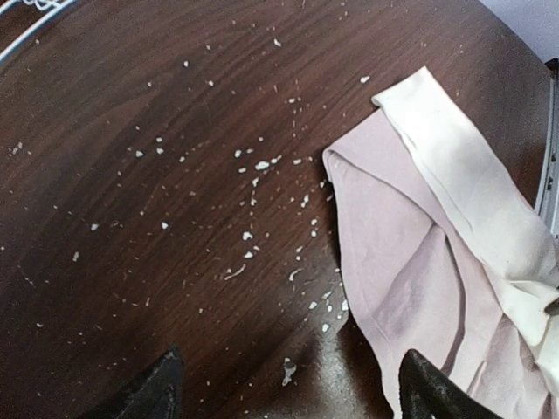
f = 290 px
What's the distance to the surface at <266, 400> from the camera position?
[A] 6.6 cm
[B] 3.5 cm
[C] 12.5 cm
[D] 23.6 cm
C
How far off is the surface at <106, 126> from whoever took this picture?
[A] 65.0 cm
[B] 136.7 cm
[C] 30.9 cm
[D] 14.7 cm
D
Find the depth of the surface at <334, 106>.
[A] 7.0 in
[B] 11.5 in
A
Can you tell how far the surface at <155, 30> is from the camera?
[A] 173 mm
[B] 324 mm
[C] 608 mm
A
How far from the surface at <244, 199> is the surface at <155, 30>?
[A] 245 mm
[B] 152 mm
B
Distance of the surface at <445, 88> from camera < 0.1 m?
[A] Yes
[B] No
B
